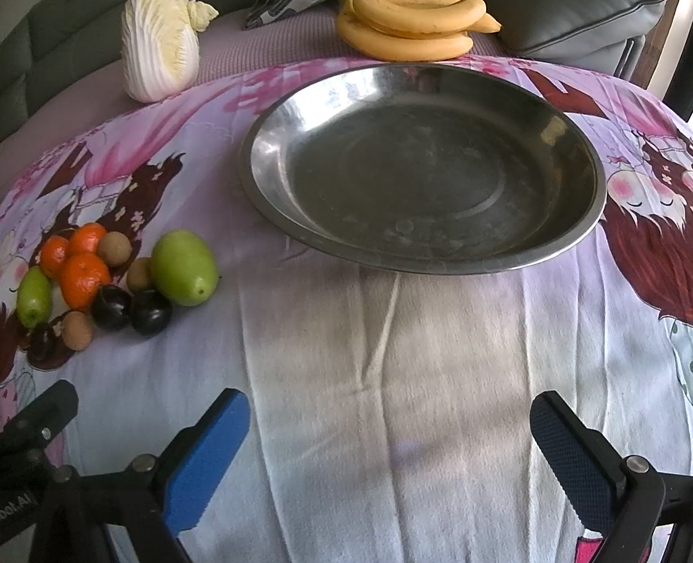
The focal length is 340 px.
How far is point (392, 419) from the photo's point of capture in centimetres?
13.6

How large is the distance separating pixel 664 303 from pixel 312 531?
0.239 m

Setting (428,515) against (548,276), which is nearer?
(428,515)

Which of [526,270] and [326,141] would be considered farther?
[326,141]

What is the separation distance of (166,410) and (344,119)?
0.816ft

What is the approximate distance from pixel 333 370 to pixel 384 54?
360 millimetres

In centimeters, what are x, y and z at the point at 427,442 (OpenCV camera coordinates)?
(3.3, 6.8, 12.8)

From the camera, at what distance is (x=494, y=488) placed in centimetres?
11.3

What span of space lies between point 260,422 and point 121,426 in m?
0.089

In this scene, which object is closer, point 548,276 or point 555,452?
point 555,452

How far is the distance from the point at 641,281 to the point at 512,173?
0.119m

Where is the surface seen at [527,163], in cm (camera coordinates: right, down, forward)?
(13.3, -9.1, 21.6)

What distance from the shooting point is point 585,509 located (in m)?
0.054

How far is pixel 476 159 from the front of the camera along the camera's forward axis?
0.733ft

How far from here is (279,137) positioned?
229 mm

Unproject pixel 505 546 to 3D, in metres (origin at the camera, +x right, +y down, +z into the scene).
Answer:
(0.063, 0.112, 0.097)

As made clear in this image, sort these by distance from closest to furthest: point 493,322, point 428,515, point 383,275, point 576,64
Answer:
point 428,515 < point 493,322 < point 383,275 < point 576,64

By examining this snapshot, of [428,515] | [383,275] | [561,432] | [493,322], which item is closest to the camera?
[561,432]

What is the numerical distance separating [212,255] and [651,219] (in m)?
0.309

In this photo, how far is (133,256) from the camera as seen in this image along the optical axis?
0.701 feet

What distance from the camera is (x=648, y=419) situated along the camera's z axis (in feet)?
0.367

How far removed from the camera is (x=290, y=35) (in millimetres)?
416

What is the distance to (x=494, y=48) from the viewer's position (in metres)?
0.376
